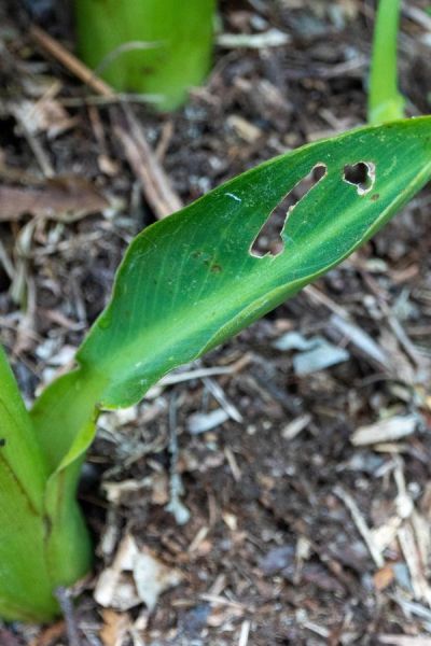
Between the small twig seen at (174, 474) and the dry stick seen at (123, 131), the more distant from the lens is the dry stick.
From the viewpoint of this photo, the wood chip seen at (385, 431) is five hundred seventy-one millimetres away.
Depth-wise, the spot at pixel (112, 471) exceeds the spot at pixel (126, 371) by eighty millimetres.
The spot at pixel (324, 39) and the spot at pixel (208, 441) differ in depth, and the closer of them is the spot at pixel (208, 441).
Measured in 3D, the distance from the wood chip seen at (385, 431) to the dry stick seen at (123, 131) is one hundred ninety-three millimetres.
